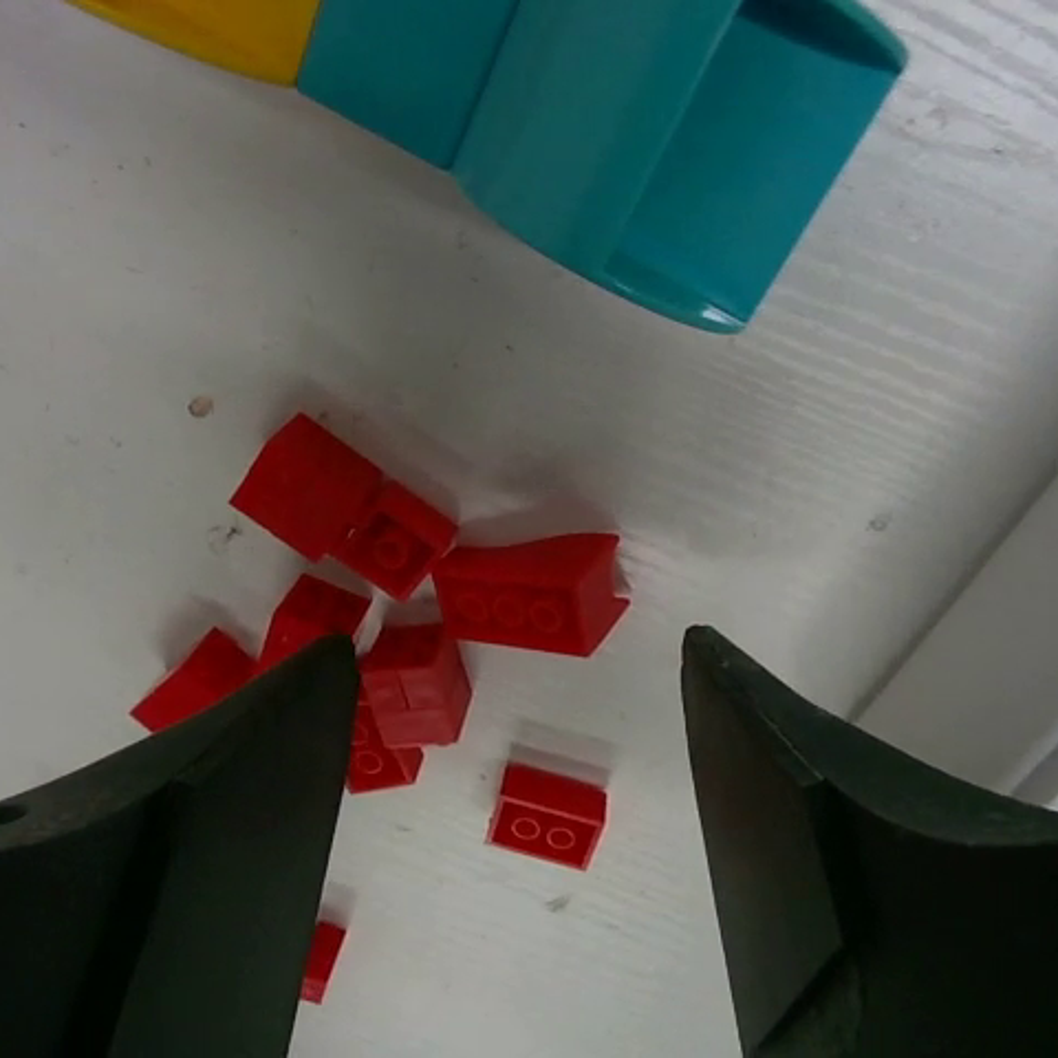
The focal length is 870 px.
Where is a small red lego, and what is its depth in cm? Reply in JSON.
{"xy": [536, 596], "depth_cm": 15.9}
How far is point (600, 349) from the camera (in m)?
0.151
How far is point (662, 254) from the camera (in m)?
0.093
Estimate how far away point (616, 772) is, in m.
0.194
